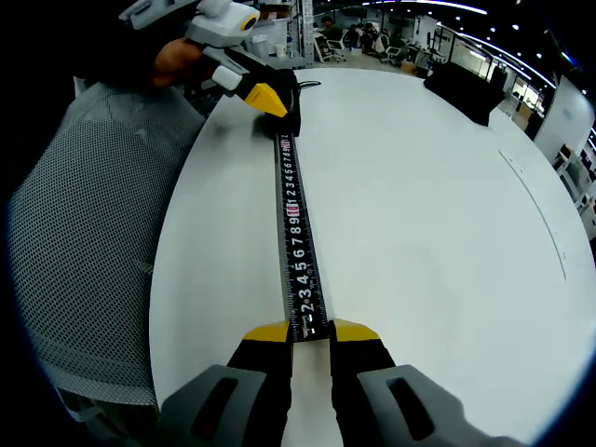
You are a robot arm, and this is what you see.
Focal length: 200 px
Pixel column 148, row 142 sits 7 inches from the camera.
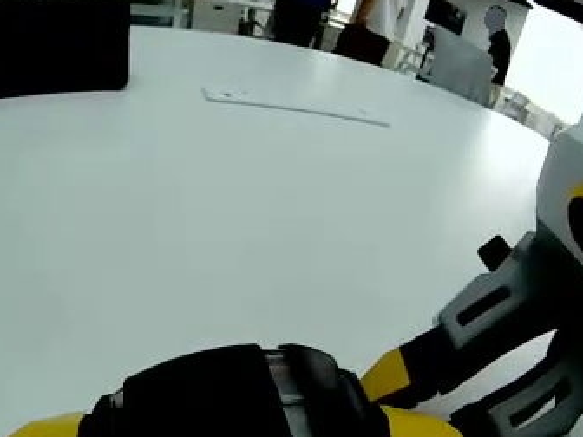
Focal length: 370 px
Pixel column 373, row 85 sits 28 inches from the camera.
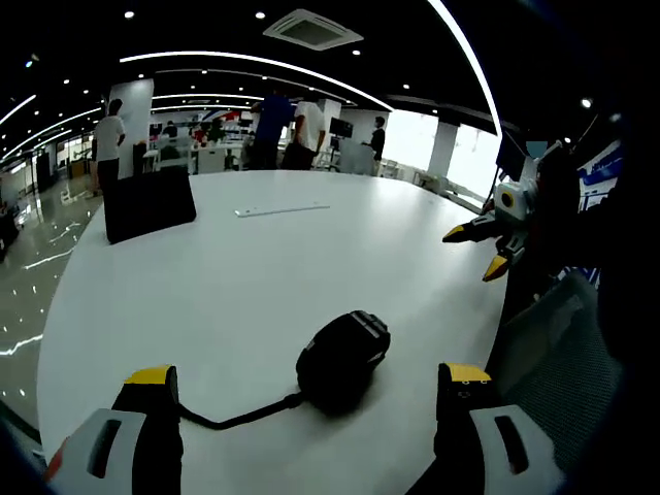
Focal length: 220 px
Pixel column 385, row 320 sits 11 inches from the camera.
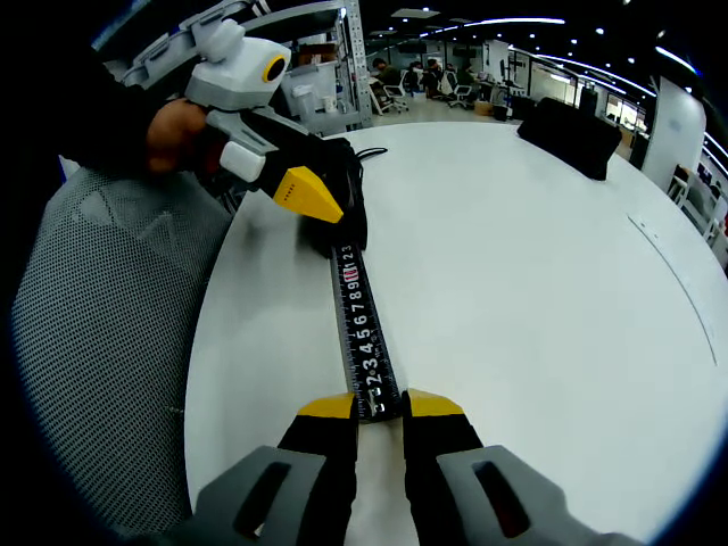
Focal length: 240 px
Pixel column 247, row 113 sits 6 inches from the camera.
